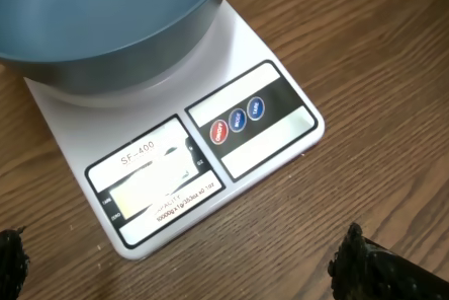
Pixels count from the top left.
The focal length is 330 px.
### how far in front of the tool tip is the button located at (219,127), along the approach
Roughly is fine.
12 cm or so.

### How big is the sideways gap from the hand to the scale located at (170,143), and which way? Roughly is fine.
1 cm left.

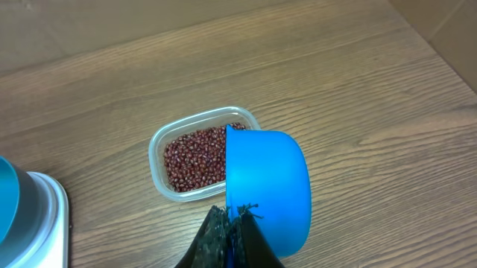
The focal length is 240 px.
### how far in front of the tool tip is the scale located at (45,253), along the approach
Roughly is fine.
16 cm or so.

### How big is the sideways gap from the hand to the bowl located at (224,115), and which way? Roughly is fine.
2 cm left.

